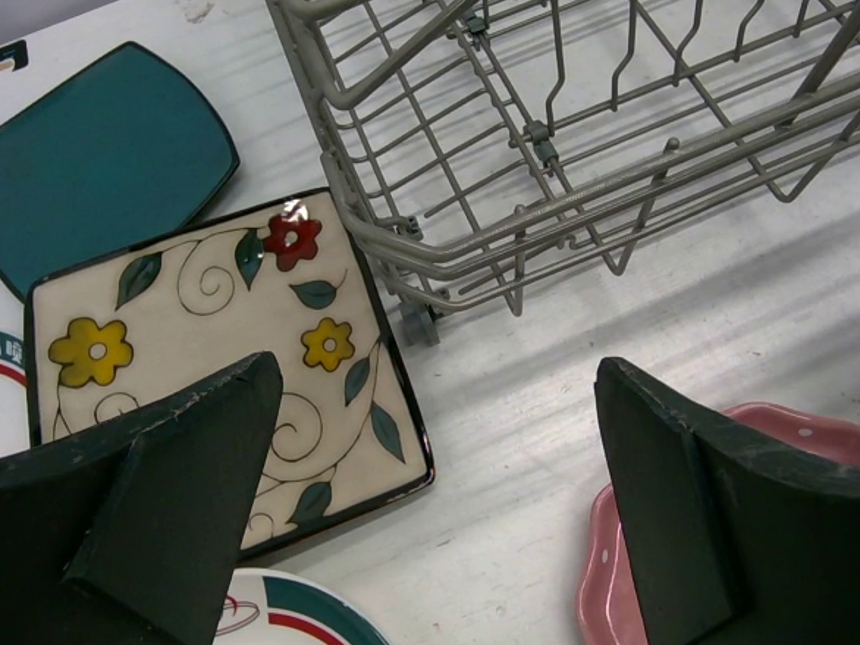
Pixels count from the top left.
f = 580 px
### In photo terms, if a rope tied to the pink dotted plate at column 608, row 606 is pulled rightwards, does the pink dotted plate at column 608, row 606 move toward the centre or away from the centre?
away from the centre

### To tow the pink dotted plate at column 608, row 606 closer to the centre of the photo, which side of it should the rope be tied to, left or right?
left

